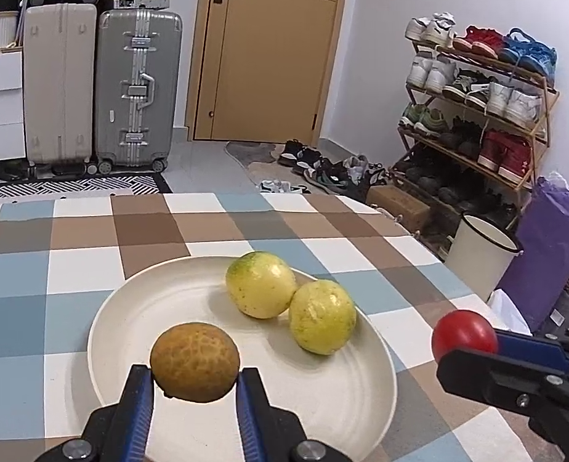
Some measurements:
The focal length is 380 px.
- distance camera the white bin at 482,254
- ~1.399 m
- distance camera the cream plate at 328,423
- ~0.257 m
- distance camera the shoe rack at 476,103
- ~1.607 m
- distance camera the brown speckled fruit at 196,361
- ~0.120 m
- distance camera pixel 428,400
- ~0.306 m
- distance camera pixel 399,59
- ~2.603 m
